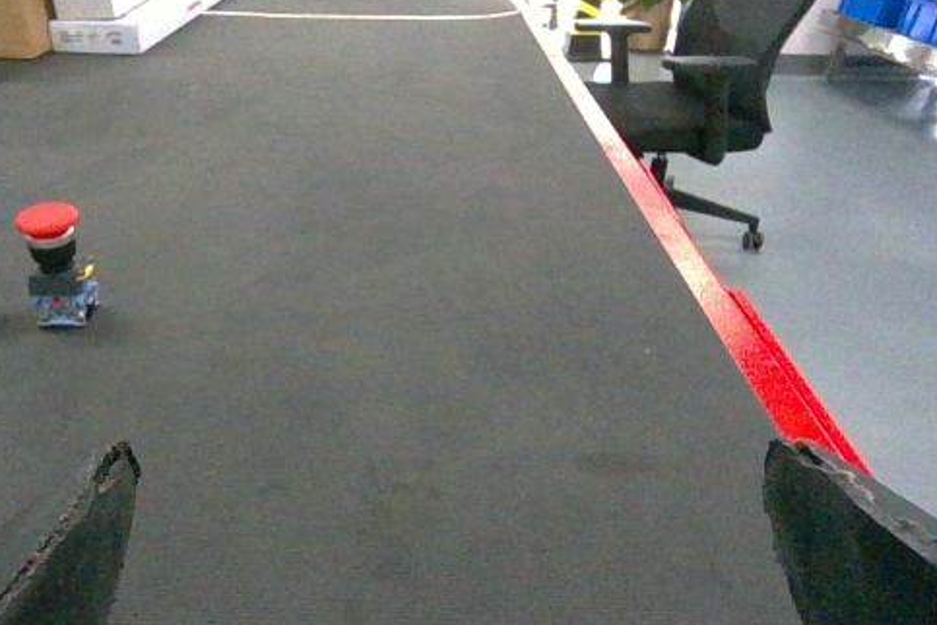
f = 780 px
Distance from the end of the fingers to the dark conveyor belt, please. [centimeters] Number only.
34.0
